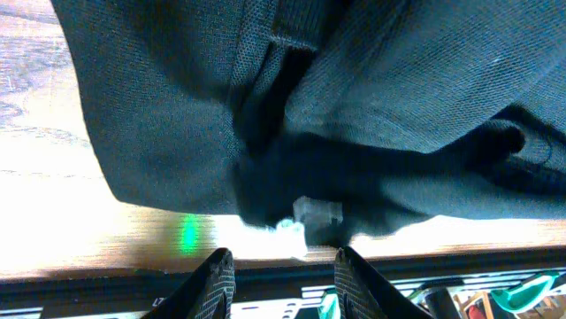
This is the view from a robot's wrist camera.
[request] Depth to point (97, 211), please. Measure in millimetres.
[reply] ~166 millimetres
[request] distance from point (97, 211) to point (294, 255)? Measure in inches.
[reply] ~5.9 inches
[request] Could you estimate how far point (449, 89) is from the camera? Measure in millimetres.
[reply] ~84 millimetres
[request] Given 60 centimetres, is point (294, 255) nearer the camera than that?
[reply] yes
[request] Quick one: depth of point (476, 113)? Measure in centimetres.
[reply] ~8.9 centimetres
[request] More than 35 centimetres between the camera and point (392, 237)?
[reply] no
